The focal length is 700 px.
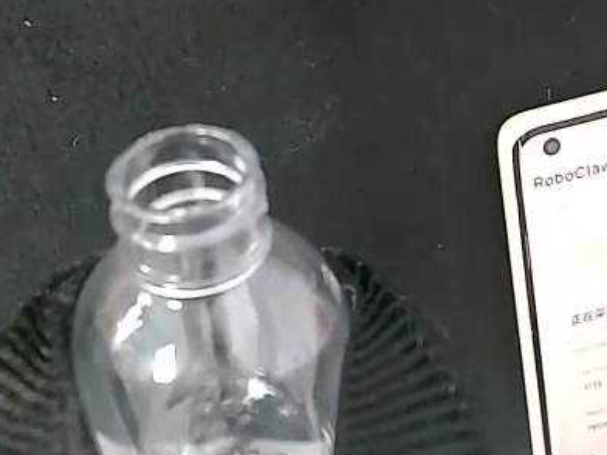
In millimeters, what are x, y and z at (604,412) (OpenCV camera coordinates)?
(96, 59, 239)

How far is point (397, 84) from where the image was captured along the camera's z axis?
19.5cm

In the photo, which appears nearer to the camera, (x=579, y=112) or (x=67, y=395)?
(x=67, y=395)

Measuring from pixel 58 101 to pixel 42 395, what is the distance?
10.6 cm

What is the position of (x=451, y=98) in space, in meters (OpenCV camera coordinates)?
(0.041, -0.036, 0.198)

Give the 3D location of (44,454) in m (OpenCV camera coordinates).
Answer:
(-0.032, 0.028, 0.087)

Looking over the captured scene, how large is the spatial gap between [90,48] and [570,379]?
0.176 m

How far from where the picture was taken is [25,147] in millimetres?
183

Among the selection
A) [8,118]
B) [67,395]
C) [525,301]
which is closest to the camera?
[67,395]

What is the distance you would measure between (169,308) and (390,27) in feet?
0.369

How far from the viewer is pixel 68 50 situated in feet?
0.579

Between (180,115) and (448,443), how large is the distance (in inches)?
4.86

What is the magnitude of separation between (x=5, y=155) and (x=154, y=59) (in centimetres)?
4.8

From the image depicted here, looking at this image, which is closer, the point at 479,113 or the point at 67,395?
the point at 67,395

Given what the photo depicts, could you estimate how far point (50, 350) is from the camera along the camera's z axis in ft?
0.338

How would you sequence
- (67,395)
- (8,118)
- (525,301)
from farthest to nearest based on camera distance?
(525,301)
(8,118)
(67,395)

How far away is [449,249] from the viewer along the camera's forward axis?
0.703ft

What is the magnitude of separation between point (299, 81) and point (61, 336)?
107 millimetres

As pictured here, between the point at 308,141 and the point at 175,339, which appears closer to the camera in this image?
the point at 175,339

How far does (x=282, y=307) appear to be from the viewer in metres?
0.114

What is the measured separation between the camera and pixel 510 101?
0.202 m

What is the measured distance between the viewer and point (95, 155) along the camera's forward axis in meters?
0.186

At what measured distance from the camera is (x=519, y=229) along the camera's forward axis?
0.213 m
